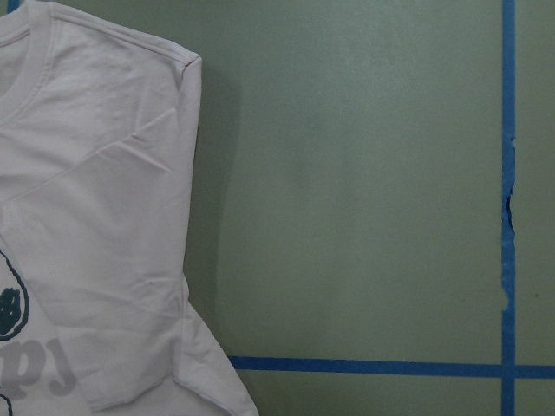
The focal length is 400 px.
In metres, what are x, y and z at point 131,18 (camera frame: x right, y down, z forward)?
(-0.120, -0.154, 0.327)

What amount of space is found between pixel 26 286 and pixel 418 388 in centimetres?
31.2

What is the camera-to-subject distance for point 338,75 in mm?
320

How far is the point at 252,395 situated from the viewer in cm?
30.4

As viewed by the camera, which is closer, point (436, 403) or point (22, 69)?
point (436, 403)

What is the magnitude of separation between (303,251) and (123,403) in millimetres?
177

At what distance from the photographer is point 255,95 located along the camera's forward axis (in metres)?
0.321

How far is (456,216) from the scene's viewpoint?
31.0cm

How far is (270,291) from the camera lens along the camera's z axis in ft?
1.017

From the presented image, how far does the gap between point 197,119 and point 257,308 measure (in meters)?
0.156

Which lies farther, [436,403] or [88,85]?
[88,85]

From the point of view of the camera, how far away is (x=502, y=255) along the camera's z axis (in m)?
0.307

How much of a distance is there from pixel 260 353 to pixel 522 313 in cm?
20.1

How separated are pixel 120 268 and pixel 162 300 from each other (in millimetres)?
42

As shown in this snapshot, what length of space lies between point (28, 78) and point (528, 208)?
0.410 meters

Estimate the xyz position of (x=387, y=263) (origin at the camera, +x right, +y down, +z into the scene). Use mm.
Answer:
(84, 44, 309)

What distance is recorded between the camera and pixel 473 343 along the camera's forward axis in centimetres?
30.3

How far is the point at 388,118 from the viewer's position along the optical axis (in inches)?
12.48

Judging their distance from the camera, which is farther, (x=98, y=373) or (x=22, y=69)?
(x=22, y=69)

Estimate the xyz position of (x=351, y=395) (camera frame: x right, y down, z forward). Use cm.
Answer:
(5.5, 14.3, 30.3)

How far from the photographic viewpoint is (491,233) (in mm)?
309
